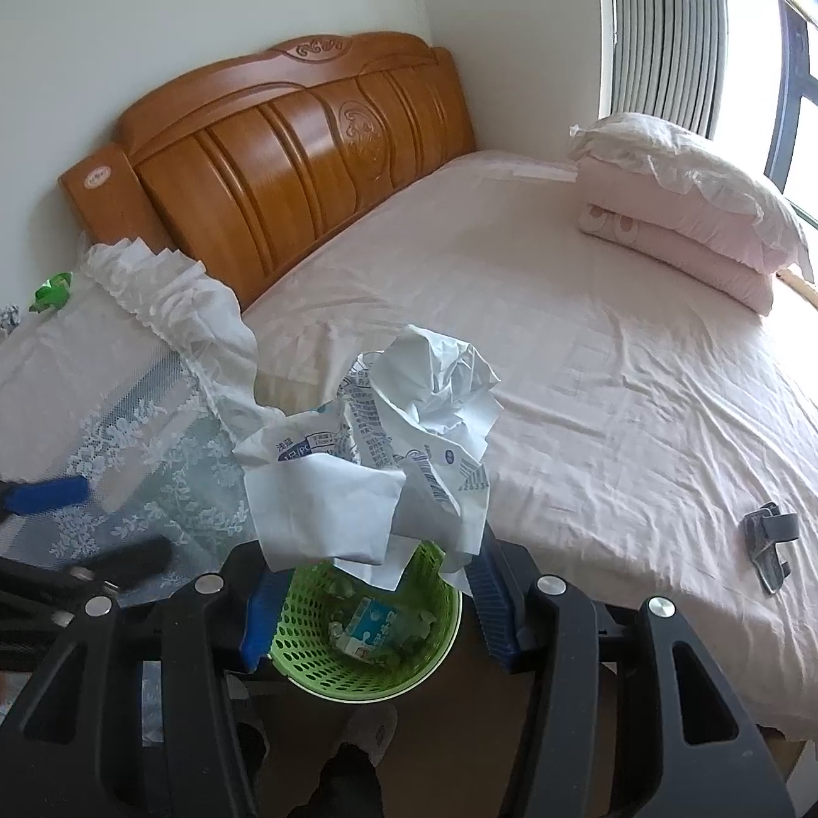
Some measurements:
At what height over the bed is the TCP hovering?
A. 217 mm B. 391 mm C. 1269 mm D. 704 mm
B
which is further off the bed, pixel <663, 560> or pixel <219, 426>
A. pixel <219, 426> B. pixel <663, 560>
A
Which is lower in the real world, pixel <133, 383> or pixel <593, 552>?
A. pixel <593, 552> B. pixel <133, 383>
A
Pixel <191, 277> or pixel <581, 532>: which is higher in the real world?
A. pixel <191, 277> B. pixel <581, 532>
A
